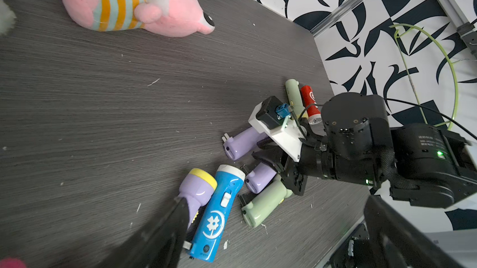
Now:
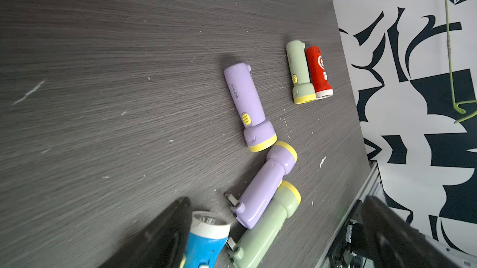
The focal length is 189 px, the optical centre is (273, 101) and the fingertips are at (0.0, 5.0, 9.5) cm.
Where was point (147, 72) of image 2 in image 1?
[202, 83]
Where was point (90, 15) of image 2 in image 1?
[180, 53]
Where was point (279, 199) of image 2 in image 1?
[280, 179]
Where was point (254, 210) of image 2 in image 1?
[261, 179]
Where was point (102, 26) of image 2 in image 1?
[184, 59]
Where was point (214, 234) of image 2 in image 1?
[235, 173]
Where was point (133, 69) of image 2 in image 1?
[195, 80]
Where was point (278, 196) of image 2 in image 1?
[279, 177]
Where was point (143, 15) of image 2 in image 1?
[202, 56]
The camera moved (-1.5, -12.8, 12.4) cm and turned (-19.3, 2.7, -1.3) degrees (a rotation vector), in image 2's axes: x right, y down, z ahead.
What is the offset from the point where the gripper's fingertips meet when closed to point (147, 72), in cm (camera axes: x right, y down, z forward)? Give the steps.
Same point in image 1: (202, 83)
Lens distortion: small
Without the rotation = (202, 83) rotated by (19.3, -2.7, 1.3) degrees = (185, 11)
Parallax in y = 11 − 72 = -61 px
Pixels from centre = 11 − 101 = -90 px
Depth = (focal length × move down − pixels from centre × move ahead) ÷ parallax = (189 × (-12.8) − (-90) × 12.4) ÷ (-61) = (-2419.2 − (-1116)) ÷ (-61) = -1303.2 ÷ (-61) = 21.4 cm
Right of the camera ≈ -14.3 cm
Down from the camera ≈ -3.0 cm
From the fingertips = (right, down, depth) − fingertips = (-14.3, -3.0, 21.4) − (0.0, 5.0, 9.5) = (-14.3, -8.0, 11.9) cm
Between the fingers? no
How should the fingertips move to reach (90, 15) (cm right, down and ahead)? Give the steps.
Same point in image 1: (180, 53)
Lens distortion: small
Without the rotation = (180, 53) rotated by (19.3, -2.7, 1.3) degrees = (154, -30)
Parallax in x = 154 − 90 = 64 px
Pixels from centre = 154 − 273 = -119 px
Depth = (focal length × move right − pixels from centre × move ahead) ÷ parallax = (189 × (-1.5) − (-119) × 12.4) ÷ 64 = (-283.5 − (-1475.6)) ÷ 64 = 1192.1 ÷ 64 = 18.6 cm
Right of the camera ≈ -18.1 cm
Down from the camera ≈ -7.9 cm
From the fingertips = (right, down, depth) − fingertips = (-18.1, -7.9, 18.6) − (0.0, 5.0, 9.5) = (-18.1, -12.9, 9.1) cm
Between the fingers? no
